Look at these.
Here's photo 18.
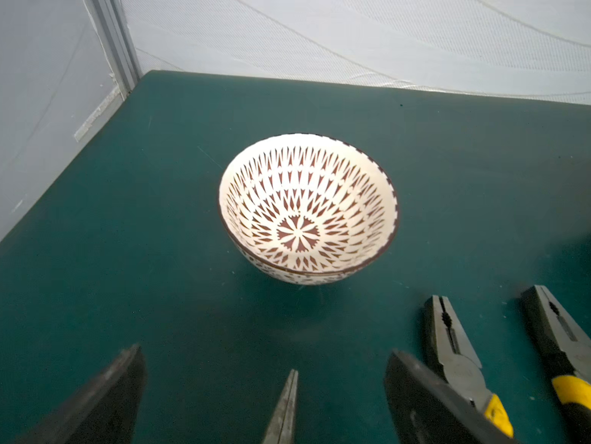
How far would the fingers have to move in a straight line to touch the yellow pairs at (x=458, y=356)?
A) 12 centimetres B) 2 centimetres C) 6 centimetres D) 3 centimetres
A) 12 centimetres
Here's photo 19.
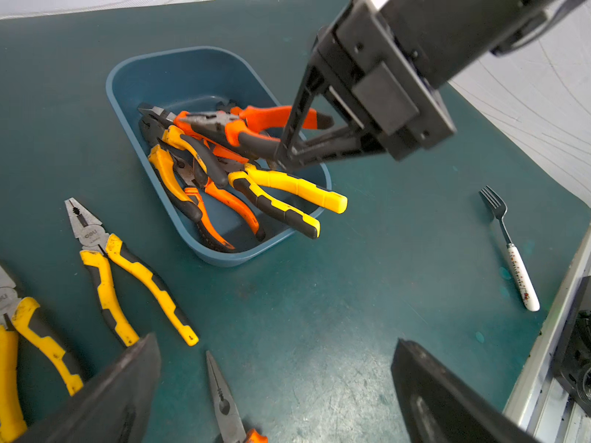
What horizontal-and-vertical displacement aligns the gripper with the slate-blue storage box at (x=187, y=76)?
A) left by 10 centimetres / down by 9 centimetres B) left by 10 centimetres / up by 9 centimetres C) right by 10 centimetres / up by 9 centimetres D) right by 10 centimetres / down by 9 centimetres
B) left by 10 centimetres / up by 9 centimetres
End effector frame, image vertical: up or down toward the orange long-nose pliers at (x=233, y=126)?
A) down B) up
B) up
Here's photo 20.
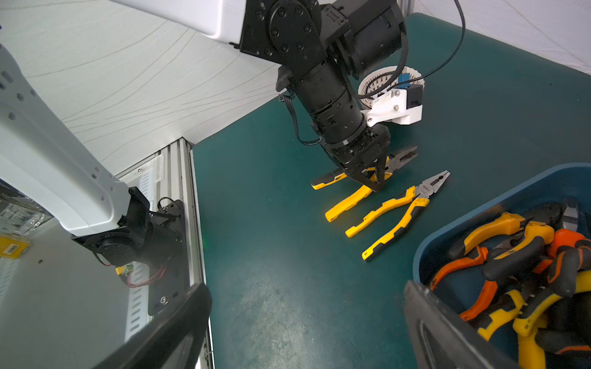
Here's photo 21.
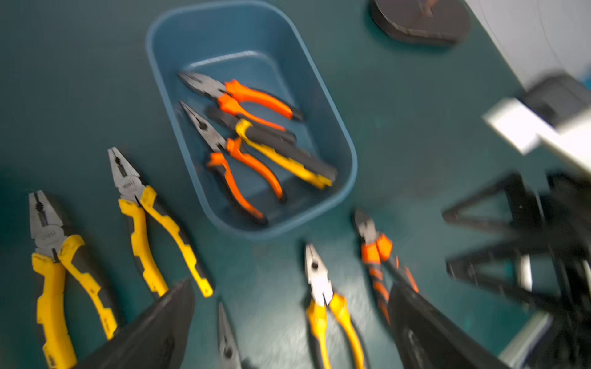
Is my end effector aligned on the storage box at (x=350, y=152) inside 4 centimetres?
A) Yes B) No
B) No
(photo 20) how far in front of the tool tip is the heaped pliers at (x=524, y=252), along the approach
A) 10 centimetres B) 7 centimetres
A) 10 centimetres
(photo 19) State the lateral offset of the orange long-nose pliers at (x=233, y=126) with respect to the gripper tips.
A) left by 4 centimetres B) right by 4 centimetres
A) left by 4 centimetres
